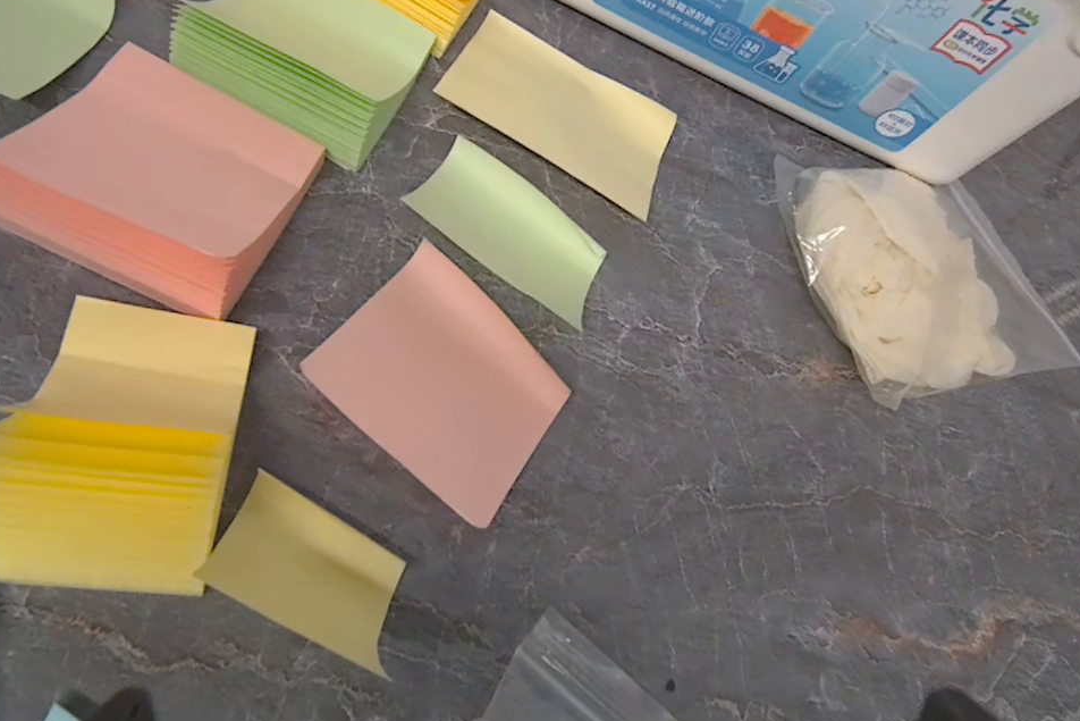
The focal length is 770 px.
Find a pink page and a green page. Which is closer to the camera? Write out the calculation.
Pink page: at (427, 367), depth: about 27.4 cm
Green page: at (495, 216), depth: about 31.9 cm
Compare the depths: 27.4 < 31.9
Closer to the camera: pink page
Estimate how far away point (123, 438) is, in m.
0.19
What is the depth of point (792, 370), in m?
0.34
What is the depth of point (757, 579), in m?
0.29
